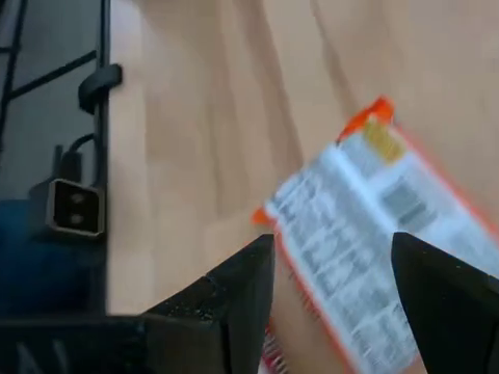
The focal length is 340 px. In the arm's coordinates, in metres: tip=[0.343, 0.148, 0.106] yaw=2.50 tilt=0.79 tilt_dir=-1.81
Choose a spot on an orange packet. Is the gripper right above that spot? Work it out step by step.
Orange packet: pixel (402, 222)
Spot straight below the gripper: (372, 270)
Error right in the picture ≈ 0.017 m
Error up in the picture ≈ 0.024 m
Picture right, in the arm's axes = (cos(yaw), sin(yaw)) = (cos(2.50), sin(2.50)) = (-0.801, 0.598)
Picture up, in the arm's axes = (-sin(yaw), cos(yaw)) = (-0.598, -0.801)
Move = error right × picture right + error up × picture up = 0.017 × (-0.801, 0.598) + 0.024 × (-0.598, -0.801) = (-0.028, -0.009) m
Goal = tip + move = (0.343, 0.148) + (-0.028, -0.009) = (0.315, 0.139) m
Distance to move = √((-0.028)² + (-0.009)²) = 0.029 m
Lined up (within 0.02 m)? 0.029 ≥ 0.02, so no
